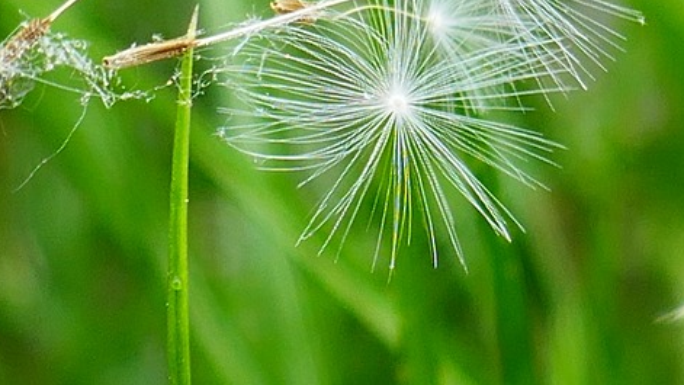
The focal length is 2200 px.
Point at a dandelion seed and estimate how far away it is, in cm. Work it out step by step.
Position in the image: (388, 124)
Edge pixels: (231, 69), (532, 176)
Apparent size = √((532 - 231)² + (176 - 69)²) = 319 px
Real size ≈ 1.3 cm
Distance = focal length · real size / apparent size = 2200 · 1.3 / 319 = 9.0 cm
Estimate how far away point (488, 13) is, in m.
0.093
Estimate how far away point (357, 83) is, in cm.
8.9
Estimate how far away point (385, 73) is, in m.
0.089
